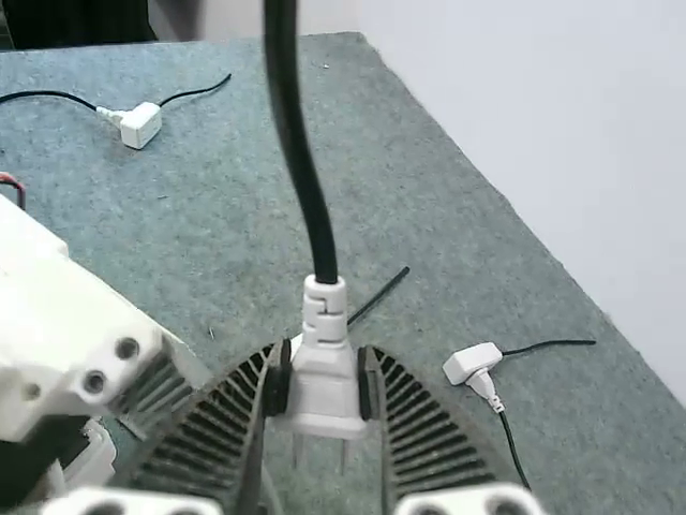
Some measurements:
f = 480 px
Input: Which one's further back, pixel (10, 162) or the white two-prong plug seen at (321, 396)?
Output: pixel (10, 162)
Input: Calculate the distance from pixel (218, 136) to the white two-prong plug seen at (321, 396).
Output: approx. 0.459 meters
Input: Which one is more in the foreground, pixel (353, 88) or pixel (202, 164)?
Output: pixel (202, 164)
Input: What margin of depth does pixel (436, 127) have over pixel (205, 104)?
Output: approx. 0.094 meters
